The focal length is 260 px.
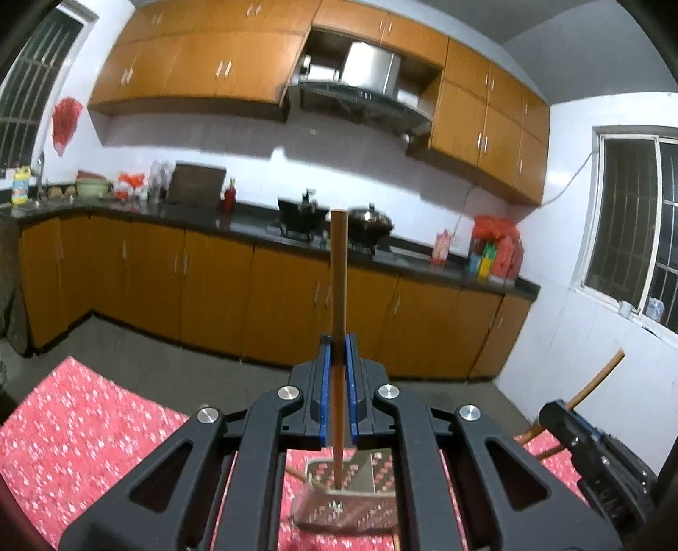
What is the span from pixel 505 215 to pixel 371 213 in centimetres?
141.5

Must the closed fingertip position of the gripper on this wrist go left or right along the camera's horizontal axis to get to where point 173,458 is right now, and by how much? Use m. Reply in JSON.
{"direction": "left", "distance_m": 0.043}

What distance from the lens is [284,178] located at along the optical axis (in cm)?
167.8

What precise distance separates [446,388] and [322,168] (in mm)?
1769

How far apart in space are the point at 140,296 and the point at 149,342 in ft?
0.937

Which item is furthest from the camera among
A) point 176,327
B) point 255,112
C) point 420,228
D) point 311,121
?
point 420,228

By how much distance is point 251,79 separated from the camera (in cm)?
113.3

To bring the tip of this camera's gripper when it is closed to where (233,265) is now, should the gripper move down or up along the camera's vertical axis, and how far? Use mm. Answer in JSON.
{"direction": "up", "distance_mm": 85}

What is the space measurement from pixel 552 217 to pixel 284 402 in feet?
7.298

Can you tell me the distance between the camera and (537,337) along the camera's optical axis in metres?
1.461

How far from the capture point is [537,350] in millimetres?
1430

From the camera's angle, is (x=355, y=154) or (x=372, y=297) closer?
(x=372, y=297)

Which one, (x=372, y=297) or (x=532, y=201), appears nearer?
(x=372, y=297)

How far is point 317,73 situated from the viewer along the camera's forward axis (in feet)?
4.805

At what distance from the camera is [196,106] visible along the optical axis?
1295mm

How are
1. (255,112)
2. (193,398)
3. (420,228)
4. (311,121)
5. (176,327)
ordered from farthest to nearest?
1. (420,228)
2. (311,121)
3. (255,112)
4. (176,327)
5. (193,398)

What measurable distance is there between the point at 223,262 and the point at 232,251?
73mm

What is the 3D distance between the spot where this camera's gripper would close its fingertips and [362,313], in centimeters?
127.8

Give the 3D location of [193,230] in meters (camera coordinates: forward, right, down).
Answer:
(1.147, -0.721, -0.223)

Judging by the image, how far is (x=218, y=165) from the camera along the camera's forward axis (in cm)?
158.5

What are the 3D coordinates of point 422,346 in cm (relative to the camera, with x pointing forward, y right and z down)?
(151.3, 51.9, 43.6)

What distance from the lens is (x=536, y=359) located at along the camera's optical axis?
4.640 ft

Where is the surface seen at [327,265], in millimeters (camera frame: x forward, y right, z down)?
(1295, -52, -46)

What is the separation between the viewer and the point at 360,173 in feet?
5.694

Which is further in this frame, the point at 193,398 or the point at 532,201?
the point at 532,201

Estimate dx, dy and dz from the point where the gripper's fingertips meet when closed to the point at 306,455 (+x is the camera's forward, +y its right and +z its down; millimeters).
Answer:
(195, -48, 237)

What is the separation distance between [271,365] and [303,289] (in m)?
0.530
